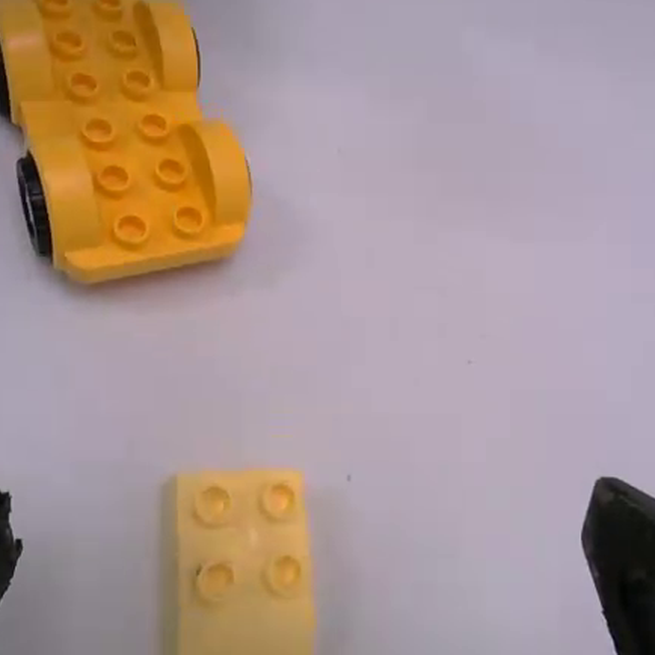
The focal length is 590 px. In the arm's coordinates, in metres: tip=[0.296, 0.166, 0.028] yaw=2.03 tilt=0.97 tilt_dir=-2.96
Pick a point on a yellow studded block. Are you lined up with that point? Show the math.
Yellow studded block: at (240, 601)
Where the gripper would land, going straight down: (223, 540)
Error right in the picture ≈ 0.004 m
Error up in the picture ≈ -0.012 m
Picture right, in the arm's axes = (cos(yaw), sin(yaw)) = (cos(2.03), sin(2.03)) = (-0.443, 0.896)
Picture up, in the arm's axes = (-sin(yaw), cos(yaw)) = (-0.896, -0.443)
Move = error right * picture right + error up * picture up = 0.004 * (-0.443, 0.896) + (-0.012) * (-0.896, -0.443) = (0.009, 0.009) m
Goal = tip + move = (0.296, 0.166) + (0.009, 0.009) = (0.305, 0.175) m
Length of the move = sqrt(0.009^2 + 0.009^2) = 0.013 m
Lined up (within 0.02 m)? 0.013 < 0.02, so yes
